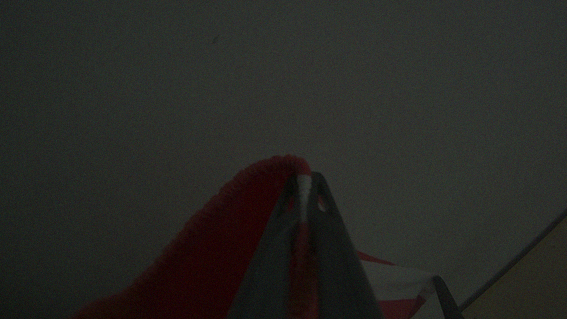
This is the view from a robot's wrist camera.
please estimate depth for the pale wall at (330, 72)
Estimated at 28.3 centimeters.

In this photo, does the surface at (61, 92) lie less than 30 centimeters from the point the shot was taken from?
Yes.

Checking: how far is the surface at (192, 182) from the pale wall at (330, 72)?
Straight line: 20.3 centimeters.

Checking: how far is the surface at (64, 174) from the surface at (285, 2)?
Around 26.9 centimeters, point to point.

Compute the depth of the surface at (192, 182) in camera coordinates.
Its depth is about 29.3 centimeters.

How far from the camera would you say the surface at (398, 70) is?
Roughly 30.9 centimeters from the viewpoint.

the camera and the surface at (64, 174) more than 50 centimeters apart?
No.

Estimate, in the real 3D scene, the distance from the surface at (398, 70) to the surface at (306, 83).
Best guess: 12.8 centimeters.

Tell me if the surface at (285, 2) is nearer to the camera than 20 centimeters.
No.

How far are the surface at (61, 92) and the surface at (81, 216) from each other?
Straight line: 12.6 centimeters.

